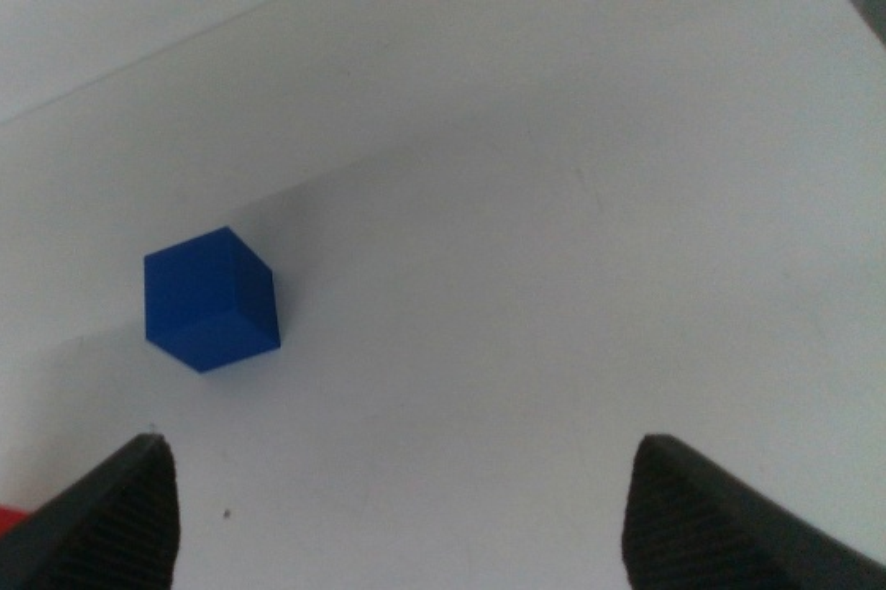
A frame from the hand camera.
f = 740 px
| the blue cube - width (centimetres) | 7.4 |
